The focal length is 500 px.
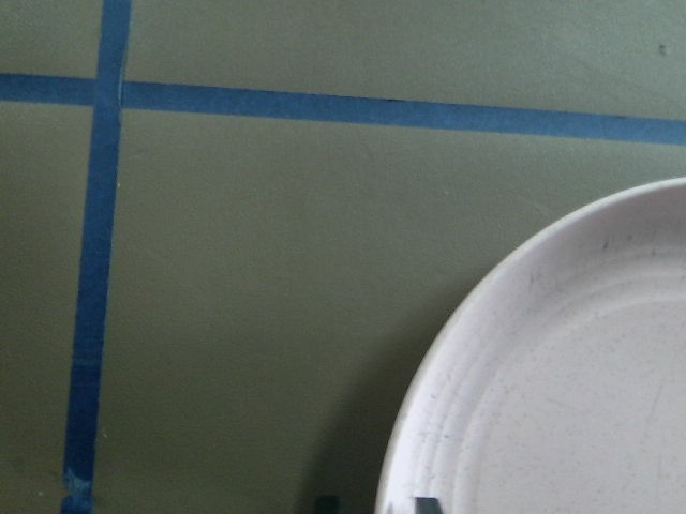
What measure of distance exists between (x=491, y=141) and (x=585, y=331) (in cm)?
7.7

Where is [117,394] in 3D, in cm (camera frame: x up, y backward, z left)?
(-4.6, -16.9, 7.7)

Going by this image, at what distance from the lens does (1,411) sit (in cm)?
16.5

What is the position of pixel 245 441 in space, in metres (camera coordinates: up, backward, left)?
(-0.063, -0.172, 0.034)

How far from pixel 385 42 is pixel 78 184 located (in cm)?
12.2

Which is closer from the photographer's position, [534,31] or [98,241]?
[98,241]

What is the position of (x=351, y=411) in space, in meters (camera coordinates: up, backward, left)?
(-0.054, -0.176, -0.003)

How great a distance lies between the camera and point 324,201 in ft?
0.59

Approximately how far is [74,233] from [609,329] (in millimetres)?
192

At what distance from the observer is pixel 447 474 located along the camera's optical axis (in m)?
0.17

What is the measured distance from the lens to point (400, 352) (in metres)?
0.18

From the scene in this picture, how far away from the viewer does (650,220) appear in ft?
0.57

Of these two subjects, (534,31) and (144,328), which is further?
(534,31)

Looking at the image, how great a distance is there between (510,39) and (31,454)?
0.23 metres

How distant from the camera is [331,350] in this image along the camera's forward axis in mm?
177

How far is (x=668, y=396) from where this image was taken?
0.592 ft

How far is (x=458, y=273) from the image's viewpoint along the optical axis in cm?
18.3

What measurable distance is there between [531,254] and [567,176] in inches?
1.76

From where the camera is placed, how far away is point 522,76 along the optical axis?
191 mm

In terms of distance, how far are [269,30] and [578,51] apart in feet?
0.39
